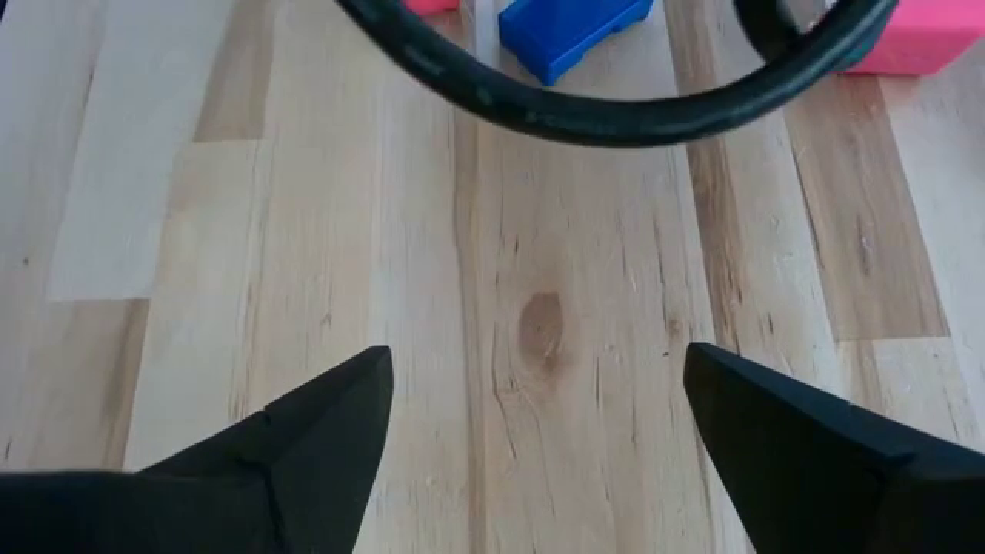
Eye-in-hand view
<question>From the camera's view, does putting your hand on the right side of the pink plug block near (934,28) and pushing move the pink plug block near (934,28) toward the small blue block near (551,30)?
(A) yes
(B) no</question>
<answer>(A) yes</answer>
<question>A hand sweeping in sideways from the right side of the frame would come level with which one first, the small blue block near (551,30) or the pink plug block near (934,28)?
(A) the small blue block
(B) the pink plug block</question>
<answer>(B) the pink plug block</answer>
